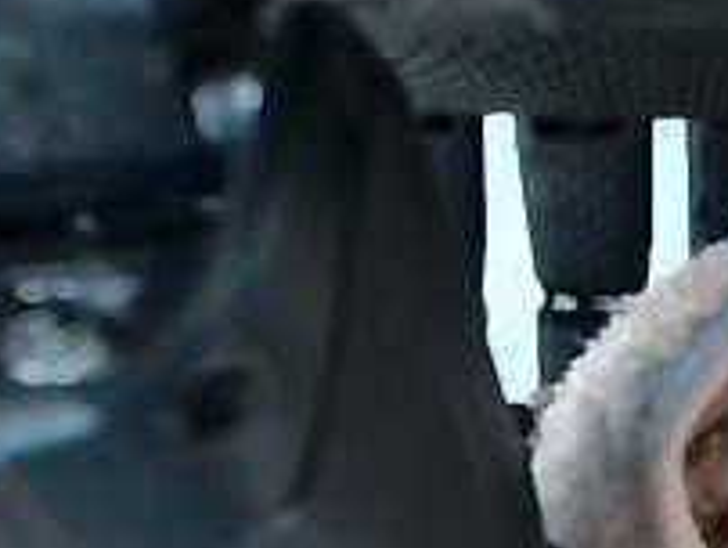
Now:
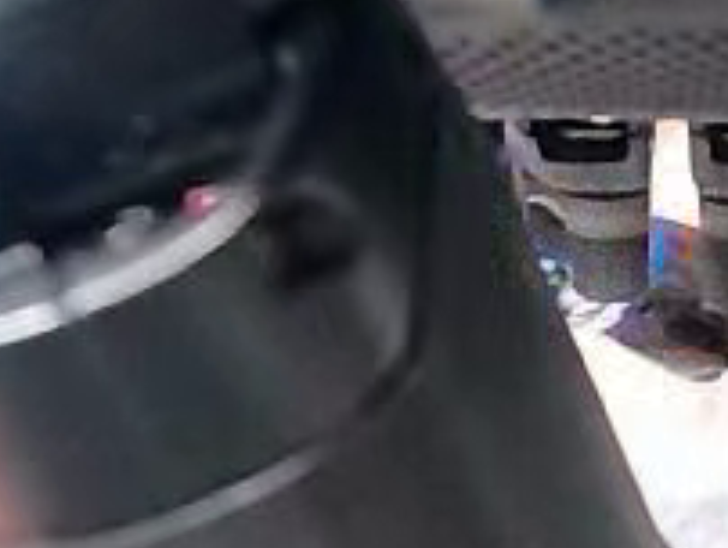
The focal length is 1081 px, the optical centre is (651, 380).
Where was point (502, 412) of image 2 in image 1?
on the gripper
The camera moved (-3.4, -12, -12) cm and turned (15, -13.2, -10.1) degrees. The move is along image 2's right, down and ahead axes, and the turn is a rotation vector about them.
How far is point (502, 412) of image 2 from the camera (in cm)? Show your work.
In image 1: it moves with the camera, so can't triangulate
Depth by eye ~ 6.4 cm
